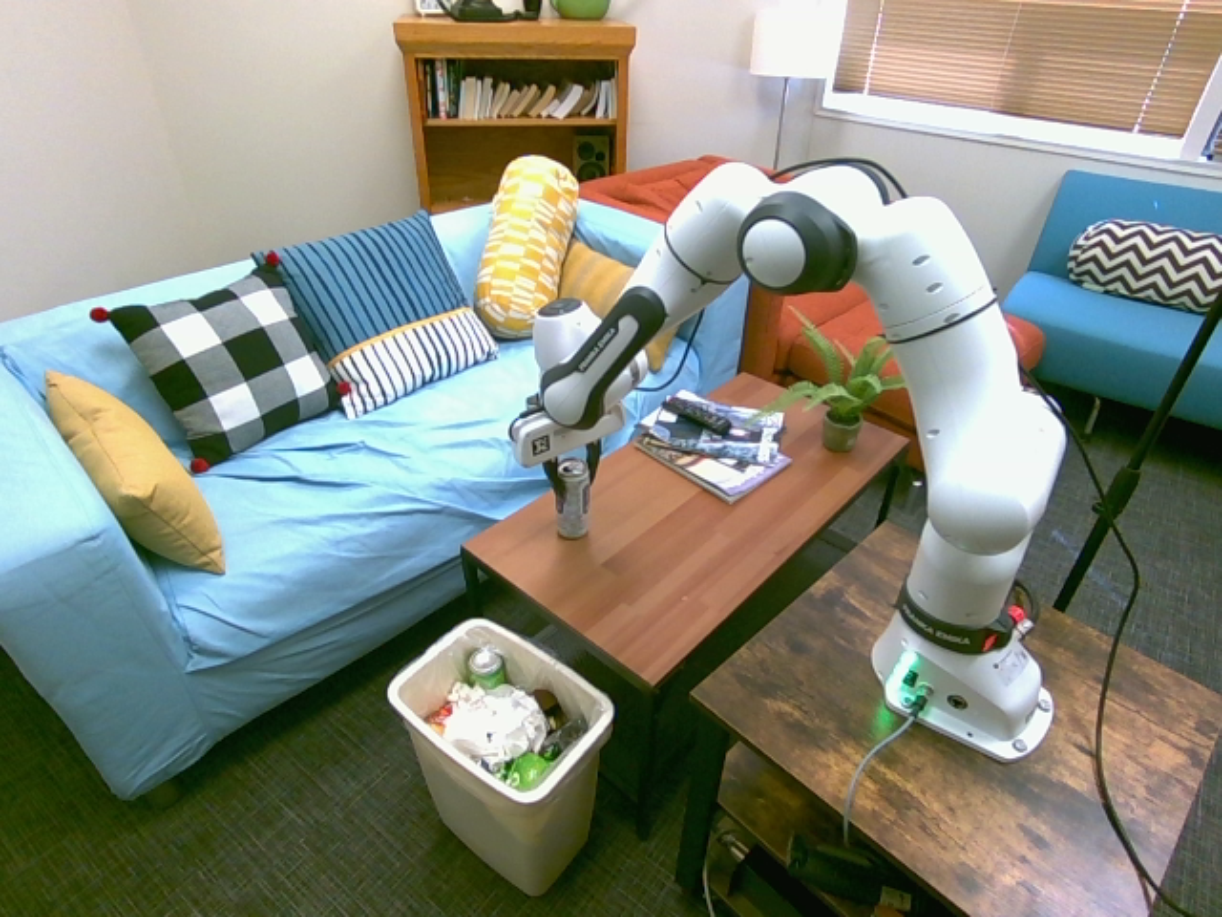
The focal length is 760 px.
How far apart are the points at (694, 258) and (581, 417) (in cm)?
26.8
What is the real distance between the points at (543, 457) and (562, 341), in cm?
21.0
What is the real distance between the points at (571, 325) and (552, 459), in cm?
24.9
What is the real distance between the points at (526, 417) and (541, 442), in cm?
5.1
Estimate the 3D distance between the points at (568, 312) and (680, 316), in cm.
21.7
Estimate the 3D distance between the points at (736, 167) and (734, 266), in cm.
10.8
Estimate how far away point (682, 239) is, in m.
0.881
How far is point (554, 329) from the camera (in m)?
1.090
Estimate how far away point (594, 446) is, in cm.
128.0
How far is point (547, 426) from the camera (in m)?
1.191
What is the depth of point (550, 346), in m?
1.106
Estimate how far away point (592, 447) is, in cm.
128.0
